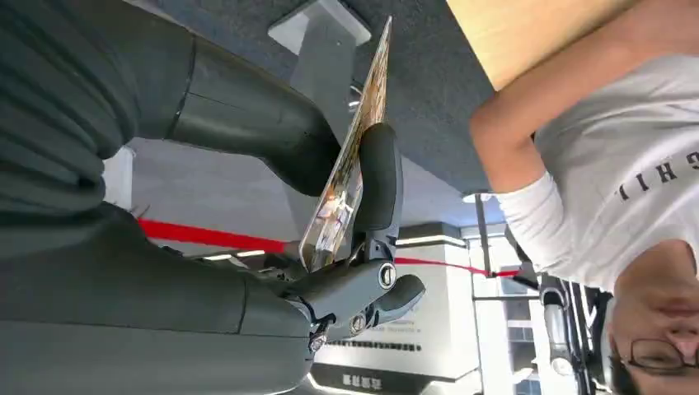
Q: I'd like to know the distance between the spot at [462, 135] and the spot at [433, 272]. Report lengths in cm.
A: 347.6 centimeters
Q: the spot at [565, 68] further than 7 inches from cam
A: yep
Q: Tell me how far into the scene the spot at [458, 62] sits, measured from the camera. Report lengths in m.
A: 1.691 meters
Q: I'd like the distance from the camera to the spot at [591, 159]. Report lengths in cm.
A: 66.1 centimeters
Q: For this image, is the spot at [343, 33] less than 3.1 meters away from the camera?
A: yep
